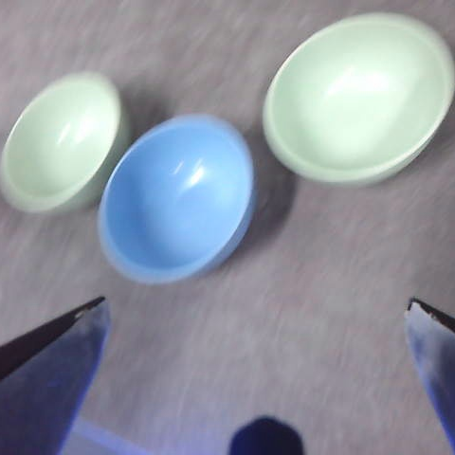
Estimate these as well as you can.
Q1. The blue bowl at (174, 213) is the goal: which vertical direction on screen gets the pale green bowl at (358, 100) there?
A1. down

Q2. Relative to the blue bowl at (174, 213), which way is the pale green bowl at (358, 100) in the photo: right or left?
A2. right

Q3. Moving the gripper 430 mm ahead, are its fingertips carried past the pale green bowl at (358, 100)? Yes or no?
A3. yes

